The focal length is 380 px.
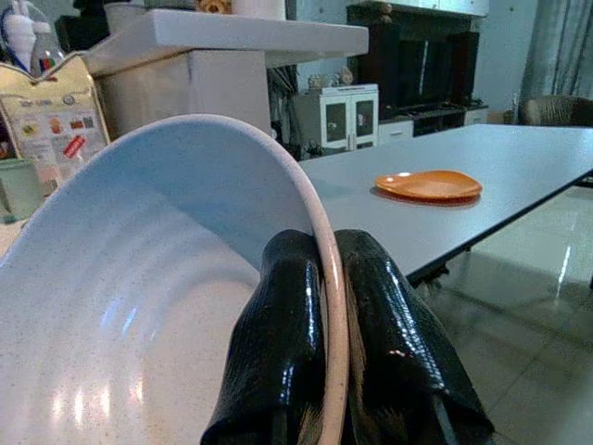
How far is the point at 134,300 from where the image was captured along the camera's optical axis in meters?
0.157

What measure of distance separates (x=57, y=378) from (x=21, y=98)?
0.632 meters

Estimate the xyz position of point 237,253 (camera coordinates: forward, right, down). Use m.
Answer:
(0.148, -0.024, 0.014)

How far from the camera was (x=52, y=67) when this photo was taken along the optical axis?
0.650 meters

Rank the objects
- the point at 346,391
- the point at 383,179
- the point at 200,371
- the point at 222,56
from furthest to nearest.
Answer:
the point at 383,179 → the point at 222,56 → the point at 200,371 → the point at 346,391

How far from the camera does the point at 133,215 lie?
15.6cm

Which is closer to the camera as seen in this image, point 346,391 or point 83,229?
point 346,391

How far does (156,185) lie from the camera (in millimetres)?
150

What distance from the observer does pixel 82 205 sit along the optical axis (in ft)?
0.496

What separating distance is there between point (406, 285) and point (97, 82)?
2.507 feet

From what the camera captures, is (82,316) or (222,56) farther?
(222,56)

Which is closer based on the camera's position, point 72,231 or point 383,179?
point 72,231

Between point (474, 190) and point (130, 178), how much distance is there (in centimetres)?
75.7

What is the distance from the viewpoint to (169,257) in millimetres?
157

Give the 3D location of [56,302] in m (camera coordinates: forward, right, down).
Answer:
(0.152, -0.098, 0.035)

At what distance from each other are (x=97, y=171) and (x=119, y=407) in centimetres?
9.0

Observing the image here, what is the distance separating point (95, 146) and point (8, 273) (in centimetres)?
61.0

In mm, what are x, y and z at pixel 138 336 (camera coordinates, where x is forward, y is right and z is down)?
(154, -66, 49)

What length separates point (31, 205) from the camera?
55.9 centimetres

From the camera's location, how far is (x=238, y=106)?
461 mm

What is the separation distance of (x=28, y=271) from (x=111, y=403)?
0.062 metres

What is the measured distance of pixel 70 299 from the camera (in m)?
0.154

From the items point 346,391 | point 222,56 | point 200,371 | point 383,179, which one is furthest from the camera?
point 383,179
